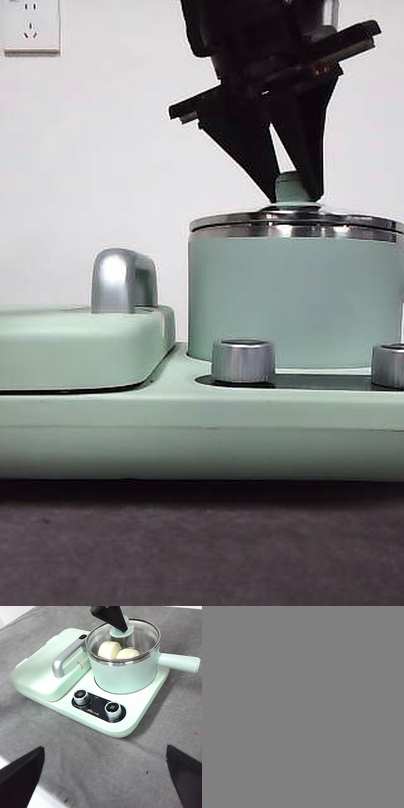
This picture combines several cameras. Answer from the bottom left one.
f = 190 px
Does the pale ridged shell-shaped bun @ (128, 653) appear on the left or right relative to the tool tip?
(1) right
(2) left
(1)

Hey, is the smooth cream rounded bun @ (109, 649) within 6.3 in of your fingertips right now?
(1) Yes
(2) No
(2)

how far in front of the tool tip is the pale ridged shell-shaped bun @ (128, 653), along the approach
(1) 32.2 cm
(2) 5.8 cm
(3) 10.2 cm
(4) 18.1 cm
(1)

